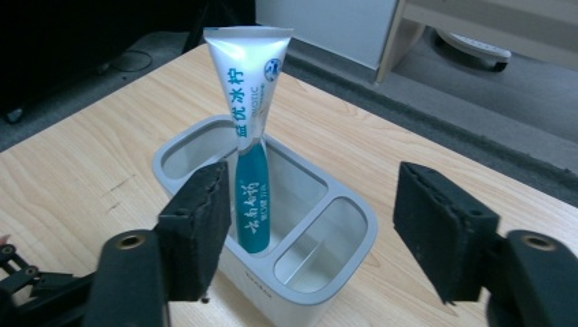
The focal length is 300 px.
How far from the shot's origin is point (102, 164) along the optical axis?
0.343 m

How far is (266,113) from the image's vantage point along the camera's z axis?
0.597 feet

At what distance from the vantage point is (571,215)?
1.029ft

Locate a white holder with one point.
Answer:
(341,262)

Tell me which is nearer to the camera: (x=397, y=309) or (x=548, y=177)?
(x=397, y=309)

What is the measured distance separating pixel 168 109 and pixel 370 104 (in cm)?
113.3

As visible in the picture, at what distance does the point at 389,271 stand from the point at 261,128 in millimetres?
185

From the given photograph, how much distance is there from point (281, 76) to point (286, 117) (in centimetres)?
9.4

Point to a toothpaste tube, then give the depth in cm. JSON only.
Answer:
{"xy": [251, 136], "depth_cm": 17.5}

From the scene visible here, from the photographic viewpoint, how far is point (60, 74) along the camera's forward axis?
1318mm

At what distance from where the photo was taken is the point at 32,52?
1.195 meters

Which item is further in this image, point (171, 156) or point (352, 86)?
point (352, 86)

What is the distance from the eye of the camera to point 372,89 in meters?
1.447

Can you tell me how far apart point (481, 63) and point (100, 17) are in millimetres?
1935

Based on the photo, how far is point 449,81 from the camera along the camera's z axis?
150.0 centimetres

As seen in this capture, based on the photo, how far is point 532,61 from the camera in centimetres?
164.2

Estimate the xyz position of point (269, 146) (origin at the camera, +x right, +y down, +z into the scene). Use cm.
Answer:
(-1.4, -1.2, 21.8)

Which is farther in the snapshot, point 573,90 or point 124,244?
point 573,90

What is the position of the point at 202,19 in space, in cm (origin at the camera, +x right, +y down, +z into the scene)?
(-40.0, -66.8, 137.0)
